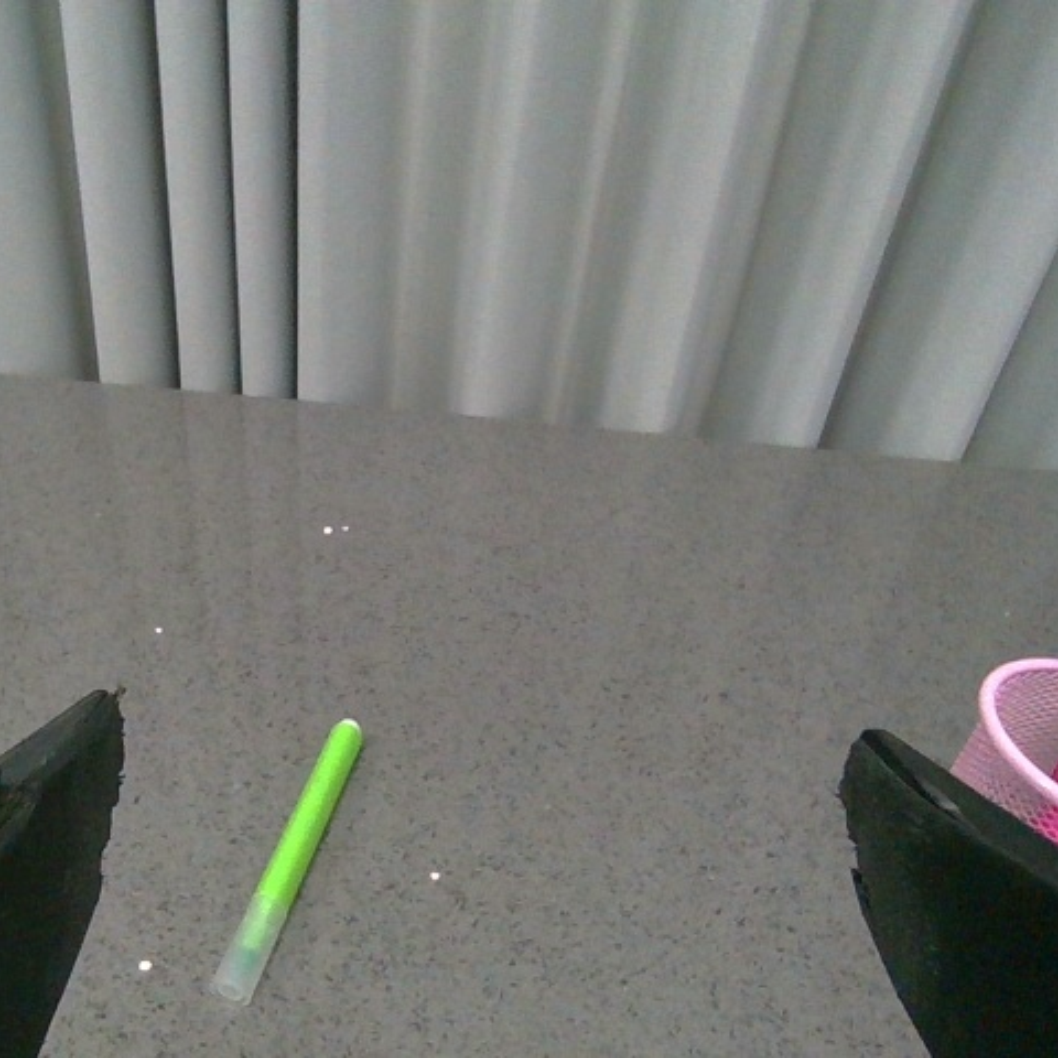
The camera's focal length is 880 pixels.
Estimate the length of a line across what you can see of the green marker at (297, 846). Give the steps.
Physical size ≈ 13.0 cm
Edges: (227, 999), (355, 720)
Size in pixels = √((355 - 227)² + (999 - 720)²) = 307 px
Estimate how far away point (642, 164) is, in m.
0.622
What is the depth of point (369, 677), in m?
0.450
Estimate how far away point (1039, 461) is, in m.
0.698
